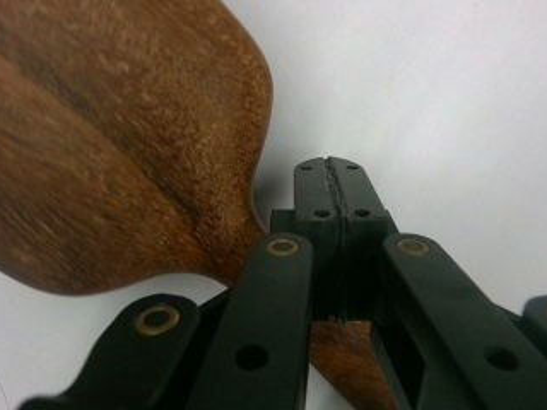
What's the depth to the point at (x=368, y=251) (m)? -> 0.078 metres
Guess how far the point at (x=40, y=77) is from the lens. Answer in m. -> 0.074 metres
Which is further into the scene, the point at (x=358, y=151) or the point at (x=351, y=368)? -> the point at (x=358, y=151)
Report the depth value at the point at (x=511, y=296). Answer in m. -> 0.124 metres
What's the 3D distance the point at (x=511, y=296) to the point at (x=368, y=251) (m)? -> 0.081 metres
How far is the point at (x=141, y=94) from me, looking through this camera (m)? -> 0.076 metres
